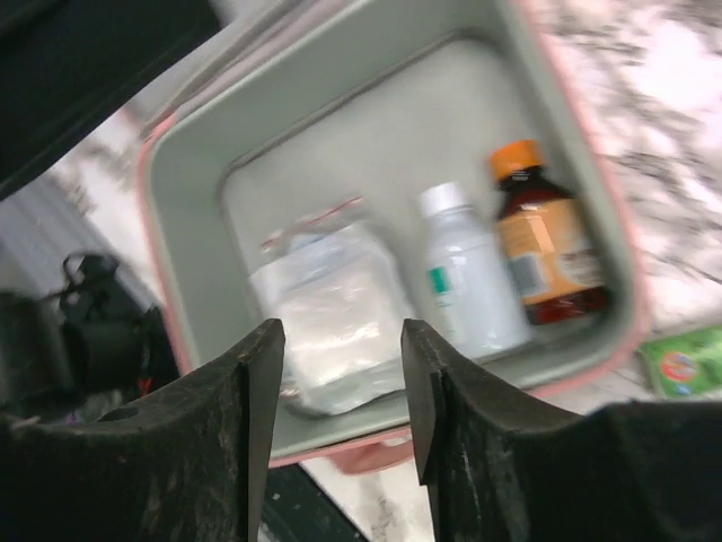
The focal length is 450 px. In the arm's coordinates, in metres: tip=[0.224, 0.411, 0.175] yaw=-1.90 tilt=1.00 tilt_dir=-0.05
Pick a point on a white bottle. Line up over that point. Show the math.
White bottle: at (477, 298)
Spot straight below the gripper: (442, 313)
Offset right in the image ~ 0.030 m
Offset up in the image ~ 0.009 m
Image right, in the arm's axes = (cos(yaw), sin(yaw)) = (cos(-1.90), sin(-1.90)) = (-0.323, -0.946)
Image up, in the arm's axes = (-sin(yaw), cos(yaw)) = (0.946, -0.323)
Move = offset right * image right + offset up * image up = 0.030 * (-0.323, -0.946) + 0.009 * (0.946, -0.323) = (-0.001, -0.031) m
New position = tip + move = (0.224, 0.411) + (-0.001, -0.031) = (0.223, 0.380) m
Distance to move = sqrt((-0.001)**2 + (-0.031)**2) = 0.031 m
Lined up before moving (within 0.02 m)? 0.031 >= 0.02, so no
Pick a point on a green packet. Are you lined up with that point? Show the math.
Green packet: at (683, 364)
Spot straight below the gripper: (442, 313)
Offset right in the image ~ 0.129 m
Offset up in the image ~ -0.026 m
Image right, in the arm's axes = (cos(yaw), sin(yaw)) = (cos(-1.90), sin(-1.90)) = (-0.323, -0.946)
Image up, in the arm's axes = (-sin(yaw), cos(yaw)) = (0.946, -0.323)
Move = offset right * image right + offset up * image up = 0.129 * (-0.323, -0.946) + (-0.026) * (0.946, -0.323) = (-0.066, -0.114) m
New position = tip + move = (0.224, 0.411) + (-0.066, -0.114) = (0.158, 0.297) m
Distance to move = sqrt((-0.066)**2 + (-0.114)**2) = 0.132 m
Lined up (within 0.02 m)? 0.132 >= 0.02, so no
